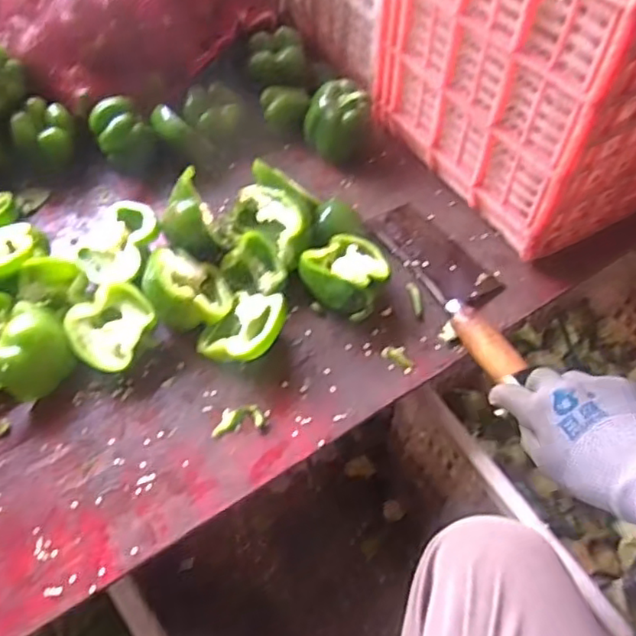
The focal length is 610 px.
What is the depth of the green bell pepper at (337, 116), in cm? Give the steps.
Endpoints: (337, 78), (337, 165)
Actual span ≈ 10.2 cm
Span in the image = 165 − 78 = 87 px
Distance = focal length × actual span / span in the image = 610 × 10.2 / 87 = 71.5 cm
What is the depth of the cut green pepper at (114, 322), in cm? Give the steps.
Endpoints: (132, 284), (84, 363)
Actual span ≈ 8.7 cm
Span in the image = √((132 − 84)² + (363 − 284)²) = 92 px
Distance = focal length × actual span / span in the image = 610 × 8.7 / 92 = 57.7 cm
